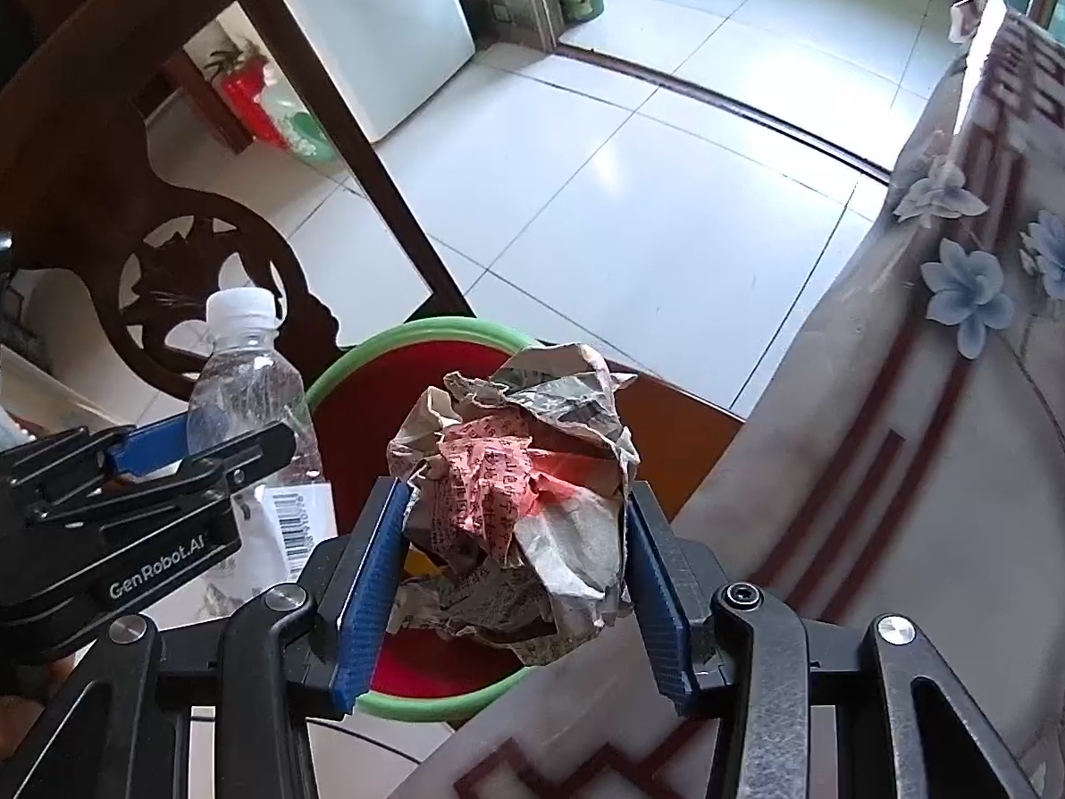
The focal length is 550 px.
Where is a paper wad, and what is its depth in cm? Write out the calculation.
Position in the image: (519, 466)
Endpoints: (410, 506), (624, 503)
Span in the image = √((624 - 410)² + (506 - 503)²) = 214 px
True span ≈ 4.4 cm
Depth = focal length × true span / span in the image = 550 × 4.4 / 214 = 11.3 cm
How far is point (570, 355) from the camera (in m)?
0.133
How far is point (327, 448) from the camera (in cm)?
38.0
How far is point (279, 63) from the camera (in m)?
0.354
